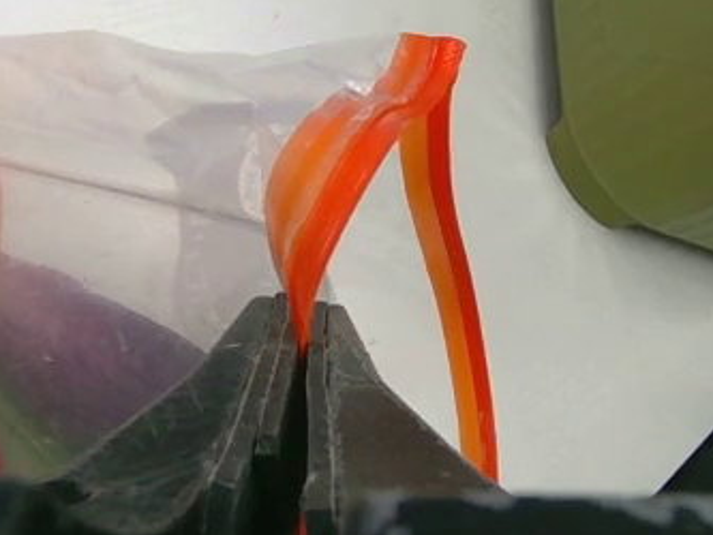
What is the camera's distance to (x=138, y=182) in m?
0.365

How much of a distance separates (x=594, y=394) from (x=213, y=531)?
17.47 inches

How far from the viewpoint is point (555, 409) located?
470mm

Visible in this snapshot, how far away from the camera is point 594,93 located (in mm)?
488

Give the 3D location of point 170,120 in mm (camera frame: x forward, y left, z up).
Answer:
(385, 78, 62)

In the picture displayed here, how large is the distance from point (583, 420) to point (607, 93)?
168 mm

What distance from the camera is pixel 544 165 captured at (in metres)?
0.520

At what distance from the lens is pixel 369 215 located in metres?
0.438

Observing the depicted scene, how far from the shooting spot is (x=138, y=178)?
366 millimetres

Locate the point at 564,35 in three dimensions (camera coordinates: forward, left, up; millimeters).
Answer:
(521, -117, 132)

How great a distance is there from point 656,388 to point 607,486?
0.073 m

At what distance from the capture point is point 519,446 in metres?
0.449

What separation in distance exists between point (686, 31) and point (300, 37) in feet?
0.603

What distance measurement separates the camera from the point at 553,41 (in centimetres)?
56.2

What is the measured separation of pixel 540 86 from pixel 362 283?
19.3cm

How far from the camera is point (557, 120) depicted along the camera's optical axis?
54.0cm

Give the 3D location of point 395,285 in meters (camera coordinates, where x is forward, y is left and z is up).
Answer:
(0.433, -0.017, -0.008)

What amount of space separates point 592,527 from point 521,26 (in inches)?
21.42
